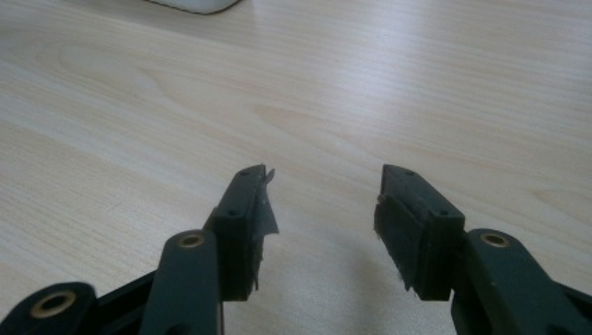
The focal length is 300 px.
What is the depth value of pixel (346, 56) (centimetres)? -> 21
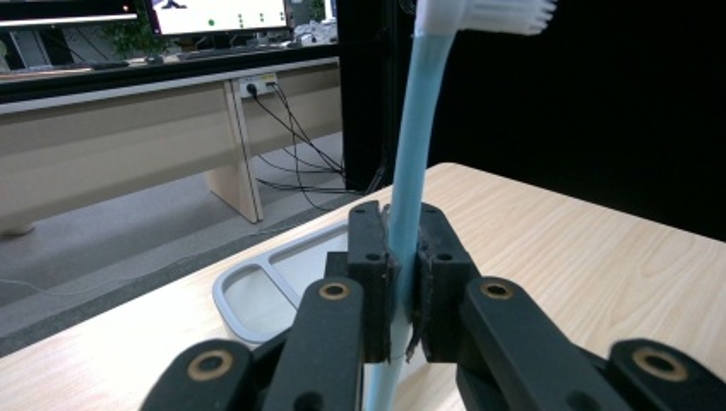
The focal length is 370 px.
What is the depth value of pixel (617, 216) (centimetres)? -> 49
